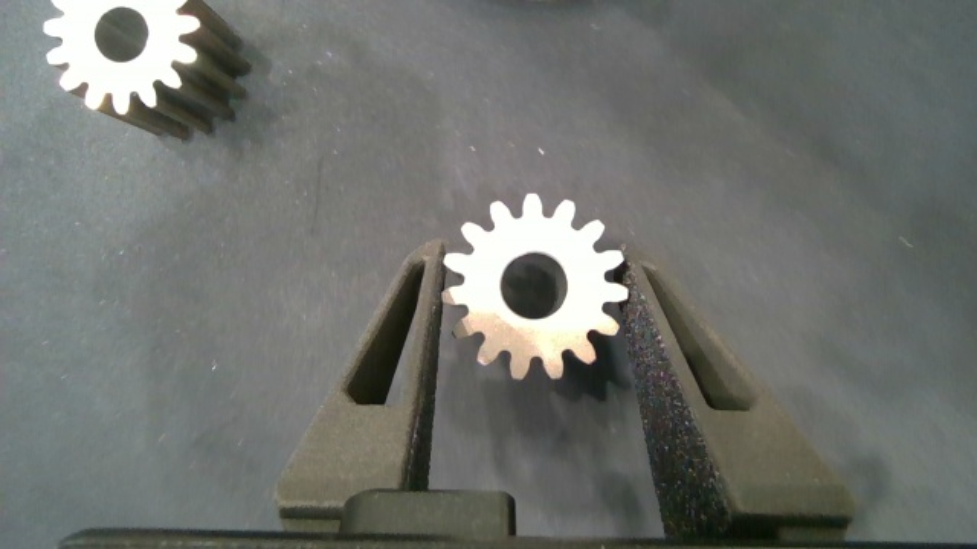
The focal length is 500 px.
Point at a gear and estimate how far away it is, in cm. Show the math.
Pixel: (541, 237)
Edge pixels: (531, 194), (537, 355)
Span in the image = √((537 − 531)² + (355 − 194)²) = 161 px
Actual span ≈ 3.9 cm
Distance = focal length × actual span / span in the image = 500 × 3.9 / 161 = 12.1 cm
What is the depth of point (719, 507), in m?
0.067
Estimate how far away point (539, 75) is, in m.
0.152
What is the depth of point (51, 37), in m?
0.156
